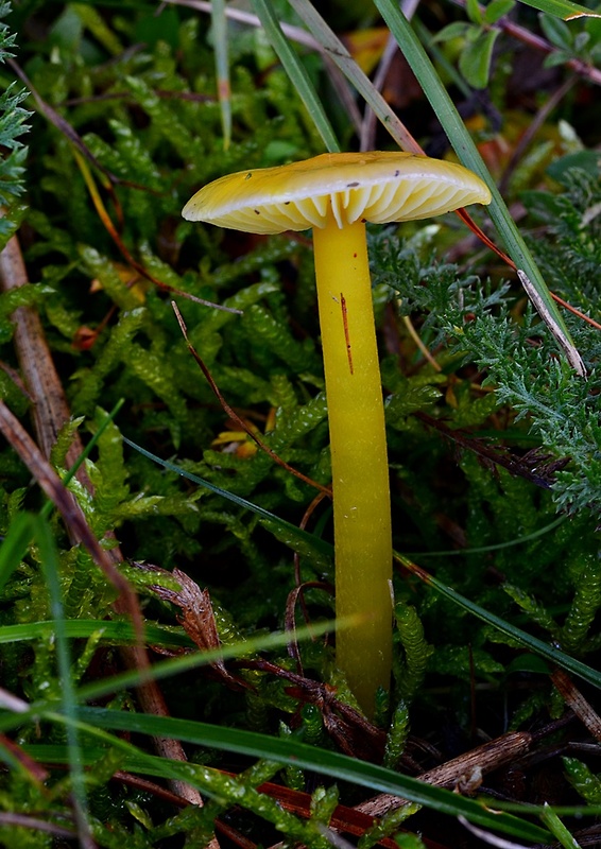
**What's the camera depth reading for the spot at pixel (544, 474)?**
9.8cm

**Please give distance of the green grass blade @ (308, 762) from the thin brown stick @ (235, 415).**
3.5cm

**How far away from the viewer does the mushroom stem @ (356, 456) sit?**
9.6cm

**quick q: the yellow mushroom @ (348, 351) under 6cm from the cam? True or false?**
false

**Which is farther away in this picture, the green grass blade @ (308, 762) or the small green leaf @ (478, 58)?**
the small green leaf

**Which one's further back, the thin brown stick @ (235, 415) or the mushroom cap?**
the thin brown stick

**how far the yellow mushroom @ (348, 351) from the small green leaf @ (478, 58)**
4.5cm

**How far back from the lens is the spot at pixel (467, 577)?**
11.0cm

